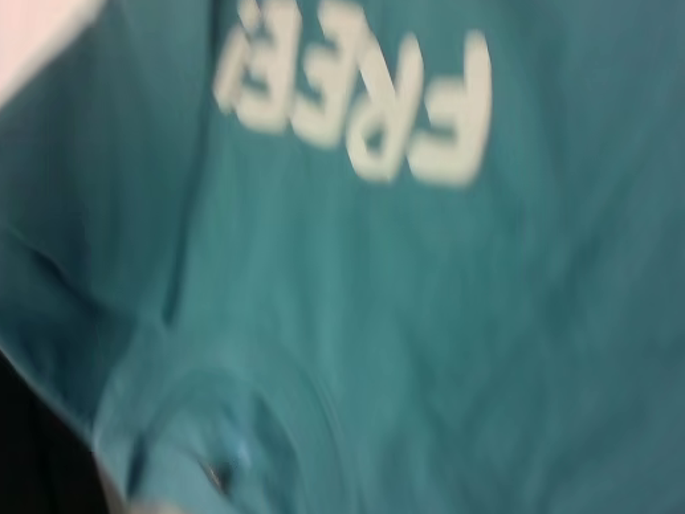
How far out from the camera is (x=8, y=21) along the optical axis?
61.9 centimetres

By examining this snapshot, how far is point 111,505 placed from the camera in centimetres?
86.5

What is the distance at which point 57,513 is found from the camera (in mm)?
809

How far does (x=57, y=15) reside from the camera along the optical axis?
0.555 meters
